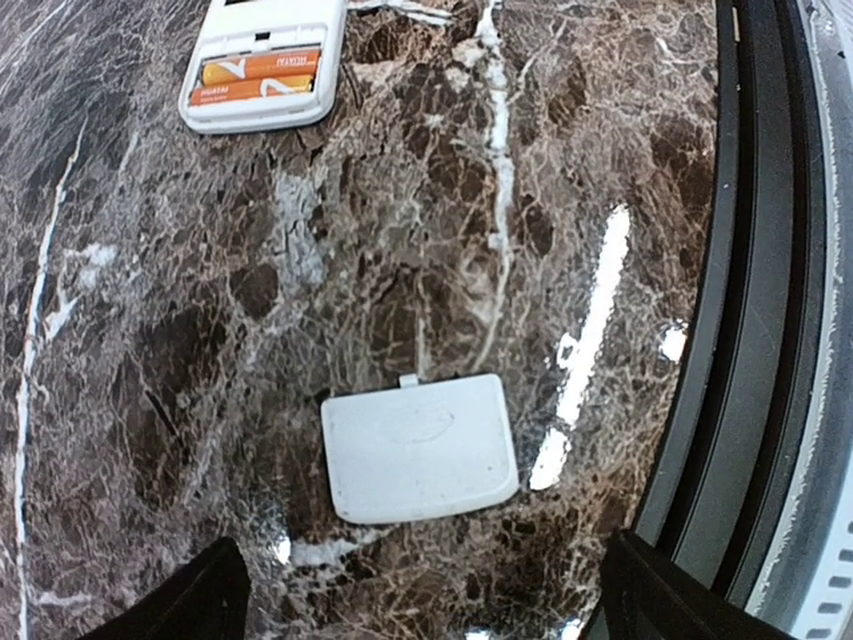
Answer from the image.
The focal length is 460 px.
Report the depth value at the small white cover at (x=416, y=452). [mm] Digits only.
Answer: 115
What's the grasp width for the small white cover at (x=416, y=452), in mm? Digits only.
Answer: 48
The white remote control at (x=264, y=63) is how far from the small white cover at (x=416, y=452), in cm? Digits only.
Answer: 13.1
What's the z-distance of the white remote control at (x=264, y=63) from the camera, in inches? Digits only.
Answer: 5.1
